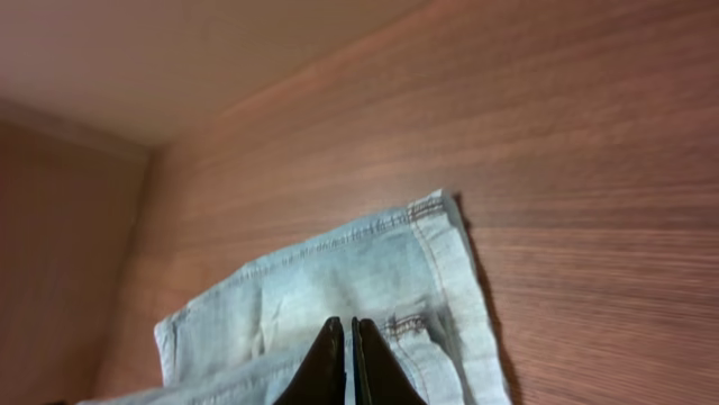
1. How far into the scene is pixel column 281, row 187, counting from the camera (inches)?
18 inches.
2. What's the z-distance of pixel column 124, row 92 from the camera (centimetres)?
64 centimetres.
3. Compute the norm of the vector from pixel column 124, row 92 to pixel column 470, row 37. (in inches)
24 inches.
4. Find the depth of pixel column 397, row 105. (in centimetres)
36 centimetres.
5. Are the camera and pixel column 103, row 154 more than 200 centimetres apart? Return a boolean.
False
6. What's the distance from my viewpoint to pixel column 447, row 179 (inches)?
12 inches.
